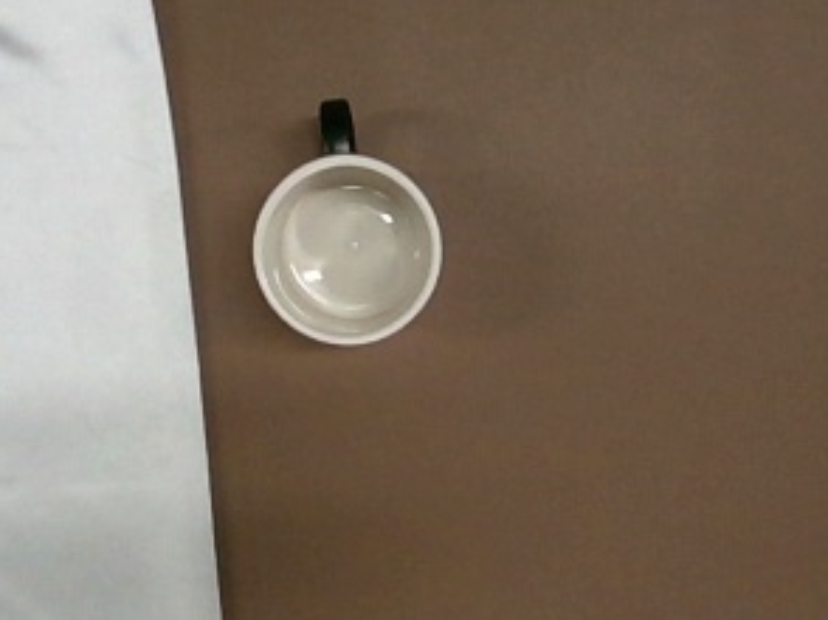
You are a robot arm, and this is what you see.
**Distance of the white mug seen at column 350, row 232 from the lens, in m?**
0.626 m.

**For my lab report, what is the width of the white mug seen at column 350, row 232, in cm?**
10.2 cm.

